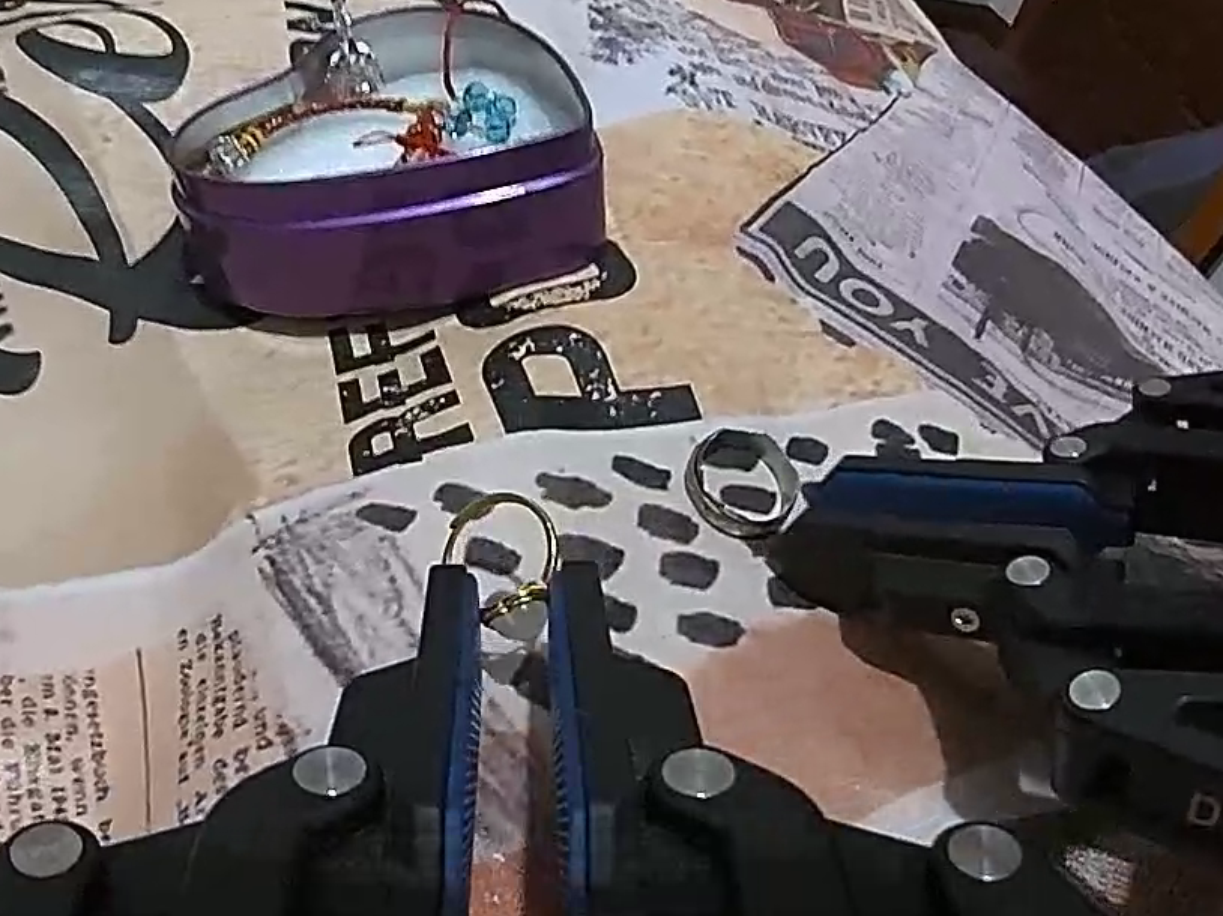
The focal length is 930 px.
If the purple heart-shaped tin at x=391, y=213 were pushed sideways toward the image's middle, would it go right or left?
right
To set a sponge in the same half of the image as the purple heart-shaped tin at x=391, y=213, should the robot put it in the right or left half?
left
